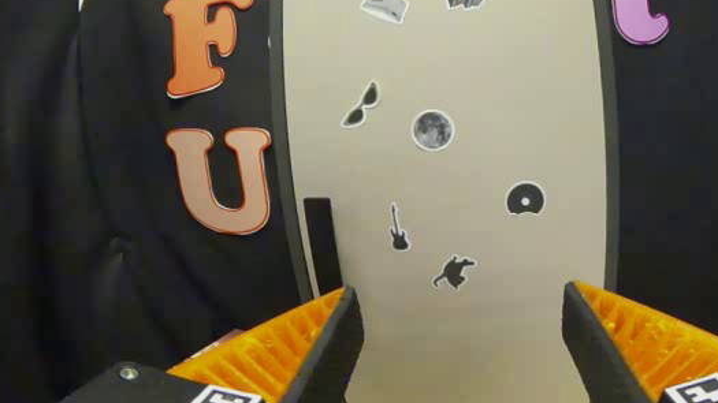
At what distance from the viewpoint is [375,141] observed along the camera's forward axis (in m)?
0.46

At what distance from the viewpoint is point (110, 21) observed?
102.5cm

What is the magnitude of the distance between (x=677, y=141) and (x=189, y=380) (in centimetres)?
111.8

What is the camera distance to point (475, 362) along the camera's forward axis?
1.688 ft

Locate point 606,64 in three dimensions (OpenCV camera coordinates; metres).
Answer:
(0.256, -0.157, 0.394)

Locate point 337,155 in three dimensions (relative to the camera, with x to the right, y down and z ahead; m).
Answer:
(-0.023, -0.055, 0.470)

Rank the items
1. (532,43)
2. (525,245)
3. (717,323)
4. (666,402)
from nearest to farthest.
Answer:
1. (666,402)
2. (532,43)
3. (525,245)
4. (717,323)

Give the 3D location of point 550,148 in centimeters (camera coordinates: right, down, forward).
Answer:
(19.6, -5.9, 42.9)

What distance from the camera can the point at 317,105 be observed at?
461mm

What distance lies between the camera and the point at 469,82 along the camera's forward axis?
42.7 centimetres

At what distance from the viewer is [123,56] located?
1.04m

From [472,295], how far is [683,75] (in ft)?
2.78

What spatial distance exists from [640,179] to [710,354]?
1.01m

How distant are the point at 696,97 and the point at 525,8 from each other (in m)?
0.77

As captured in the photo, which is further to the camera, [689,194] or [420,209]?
[689,194]

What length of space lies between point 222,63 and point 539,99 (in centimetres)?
80.5

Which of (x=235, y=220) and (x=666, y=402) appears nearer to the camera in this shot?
(x=666, y=402)

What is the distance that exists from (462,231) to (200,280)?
86.0 centimetres

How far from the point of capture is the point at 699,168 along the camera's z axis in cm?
86.0

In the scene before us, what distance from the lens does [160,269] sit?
111.6 centimetres

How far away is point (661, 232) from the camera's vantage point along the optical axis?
3.025 feet

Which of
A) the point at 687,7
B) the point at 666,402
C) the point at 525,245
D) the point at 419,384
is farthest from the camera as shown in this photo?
the point at 687,7

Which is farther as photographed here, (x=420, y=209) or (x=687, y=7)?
(x=687, y=7)
